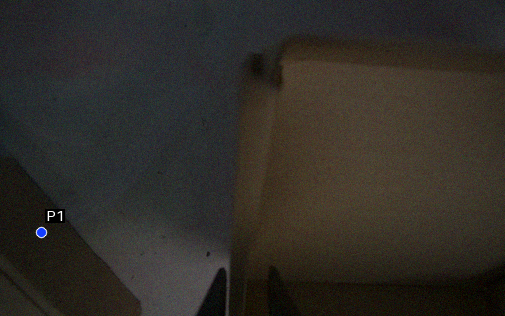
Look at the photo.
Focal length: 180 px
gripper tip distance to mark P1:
5 inches
